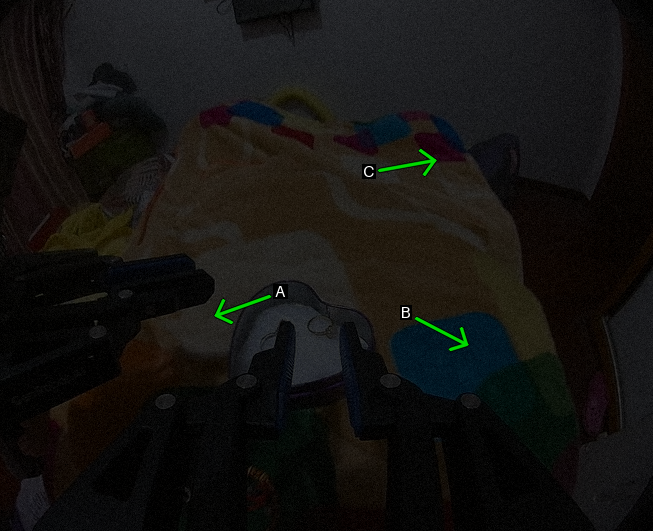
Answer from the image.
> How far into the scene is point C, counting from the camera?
53.3 cm.
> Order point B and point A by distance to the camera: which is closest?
Point B.
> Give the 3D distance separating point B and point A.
21.7 cm.
